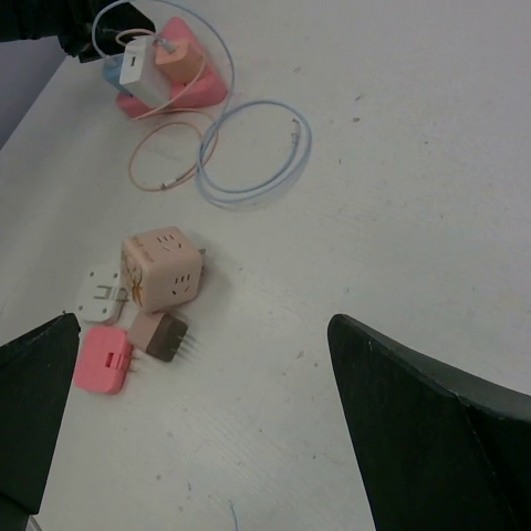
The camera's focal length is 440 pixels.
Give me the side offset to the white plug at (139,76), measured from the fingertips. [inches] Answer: left by 2.8
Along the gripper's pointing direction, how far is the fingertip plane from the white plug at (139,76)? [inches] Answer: 15.1
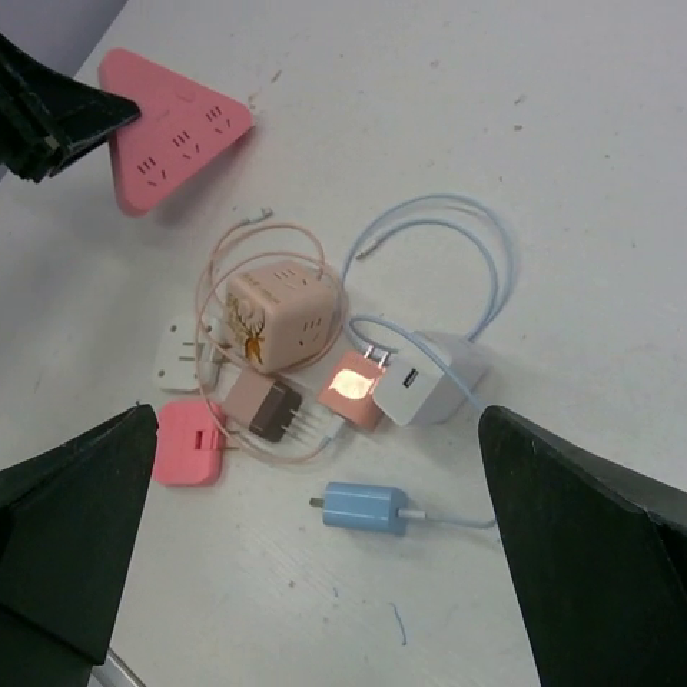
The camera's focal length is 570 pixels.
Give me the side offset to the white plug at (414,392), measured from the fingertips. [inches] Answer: right by 2.2
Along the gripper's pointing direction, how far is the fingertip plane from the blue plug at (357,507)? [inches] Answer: 2.4
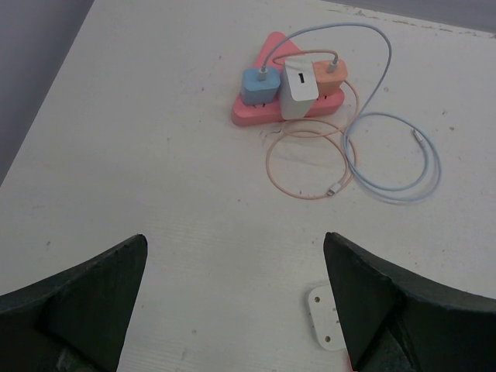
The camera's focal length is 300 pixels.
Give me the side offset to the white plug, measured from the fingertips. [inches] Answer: right by 2.4
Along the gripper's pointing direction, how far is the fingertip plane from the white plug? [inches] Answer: 8.5
